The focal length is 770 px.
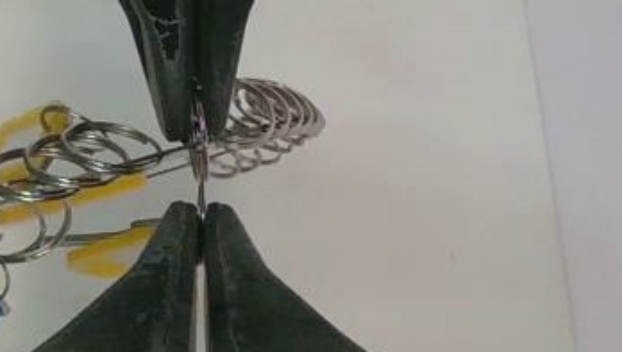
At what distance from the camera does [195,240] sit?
0.397ft

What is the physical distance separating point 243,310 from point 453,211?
605 mm

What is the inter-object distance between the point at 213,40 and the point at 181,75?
1.1 centimetres

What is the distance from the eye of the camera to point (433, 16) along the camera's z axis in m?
0.729

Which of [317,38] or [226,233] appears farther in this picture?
[317,38]

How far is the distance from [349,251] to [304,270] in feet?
0.162

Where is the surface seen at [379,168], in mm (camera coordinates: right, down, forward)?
(52, -6, 628)

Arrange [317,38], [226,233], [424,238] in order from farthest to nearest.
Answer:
[424,238] > [317,38] > [226,233]

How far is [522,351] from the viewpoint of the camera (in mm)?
711

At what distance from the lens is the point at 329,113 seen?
0.601 metres

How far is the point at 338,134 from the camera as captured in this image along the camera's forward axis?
0.604 meters

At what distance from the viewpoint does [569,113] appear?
80.6 centimetres

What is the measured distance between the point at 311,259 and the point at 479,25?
349mm

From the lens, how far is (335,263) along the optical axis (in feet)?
1.874

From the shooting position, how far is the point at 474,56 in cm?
76.3

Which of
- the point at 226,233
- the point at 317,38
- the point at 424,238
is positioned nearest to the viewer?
the point at 226,233

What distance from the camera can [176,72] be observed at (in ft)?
0.488

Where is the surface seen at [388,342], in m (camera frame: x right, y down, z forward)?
(0.055, 0.123, 0.594)

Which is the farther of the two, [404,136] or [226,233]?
[404,136]

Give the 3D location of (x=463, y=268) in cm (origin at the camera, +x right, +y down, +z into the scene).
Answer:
(12.6, 7.8, 67.8)

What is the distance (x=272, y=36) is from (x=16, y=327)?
0.289m

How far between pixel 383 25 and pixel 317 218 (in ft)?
0.660
